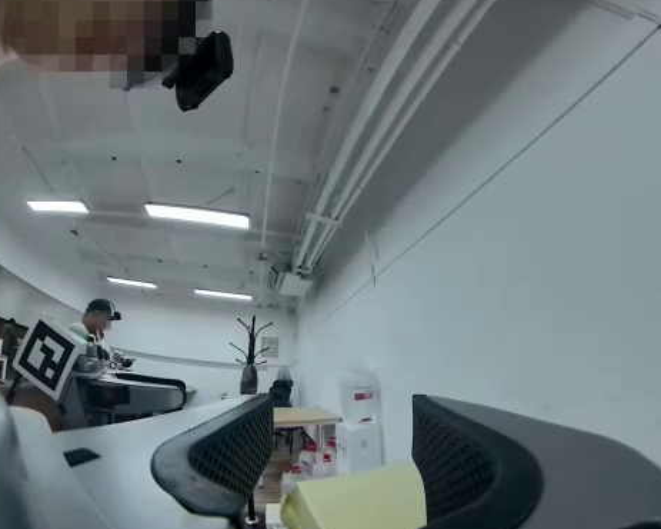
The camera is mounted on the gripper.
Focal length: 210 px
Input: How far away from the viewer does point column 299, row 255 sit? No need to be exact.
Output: 285cm
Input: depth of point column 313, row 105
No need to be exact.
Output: 206cm
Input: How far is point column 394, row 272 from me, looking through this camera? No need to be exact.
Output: 171cm
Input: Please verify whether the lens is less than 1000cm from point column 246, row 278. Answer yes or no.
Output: yes
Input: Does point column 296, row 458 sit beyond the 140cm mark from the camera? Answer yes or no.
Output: yes
